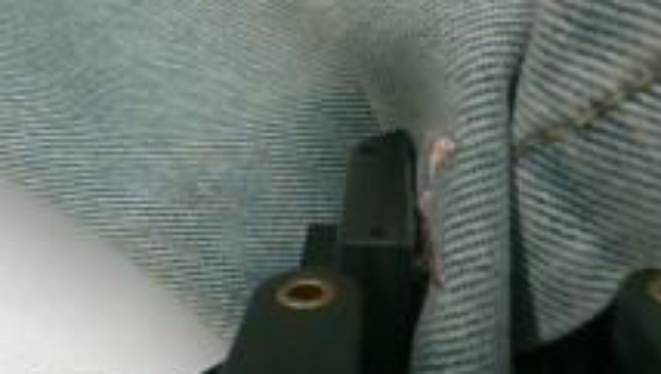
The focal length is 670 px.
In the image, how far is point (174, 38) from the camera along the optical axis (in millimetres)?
142

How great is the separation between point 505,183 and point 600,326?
0.022m

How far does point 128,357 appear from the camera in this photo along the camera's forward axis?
0.396ft

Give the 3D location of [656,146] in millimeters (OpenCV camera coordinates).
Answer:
(38, -5, 75)

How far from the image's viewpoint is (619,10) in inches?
2.93

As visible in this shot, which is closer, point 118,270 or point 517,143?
point 517,143

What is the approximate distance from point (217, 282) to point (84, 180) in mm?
30

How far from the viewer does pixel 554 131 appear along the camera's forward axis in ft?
0.259

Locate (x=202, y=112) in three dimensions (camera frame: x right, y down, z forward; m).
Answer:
(-0.024, -0.014, 0.130)

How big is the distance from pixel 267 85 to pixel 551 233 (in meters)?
0.071

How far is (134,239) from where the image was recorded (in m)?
0.118

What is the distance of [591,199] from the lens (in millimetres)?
78

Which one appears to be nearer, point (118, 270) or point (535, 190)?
point (535, 190)

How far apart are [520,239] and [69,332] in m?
0.088

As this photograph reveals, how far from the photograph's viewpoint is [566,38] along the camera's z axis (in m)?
0.077

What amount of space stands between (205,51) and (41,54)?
0.099 feet

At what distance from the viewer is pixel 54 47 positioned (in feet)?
0.449

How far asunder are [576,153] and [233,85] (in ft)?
0.248

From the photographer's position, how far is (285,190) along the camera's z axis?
0.123 m

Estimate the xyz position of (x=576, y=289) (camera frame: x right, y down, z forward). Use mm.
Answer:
(30, 13, 80)
